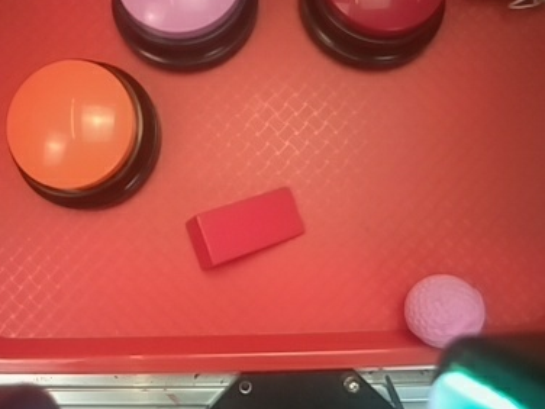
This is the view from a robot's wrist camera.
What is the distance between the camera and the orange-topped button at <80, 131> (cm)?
about 26 centimeters
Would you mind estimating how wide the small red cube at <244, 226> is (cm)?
about 3 centimeters
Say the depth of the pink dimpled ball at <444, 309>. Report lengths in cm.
about 27 centimeters
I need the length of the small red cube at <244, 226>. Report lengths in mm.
about 68 millimeters
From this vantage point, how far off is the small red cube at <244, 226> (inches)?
about 12 inches
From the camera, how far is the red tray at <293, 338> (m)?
about 0.29 meters
